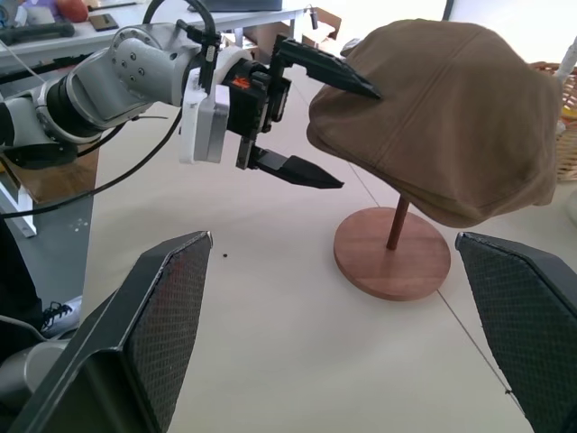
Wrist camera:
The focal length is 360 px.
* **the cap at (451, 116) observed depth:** 0.262 meters
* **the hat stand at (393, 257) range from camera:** 0.419 meters
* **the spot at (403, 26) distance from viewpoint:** 0.300 meters
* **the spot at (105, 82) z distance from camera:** 0.316 meters
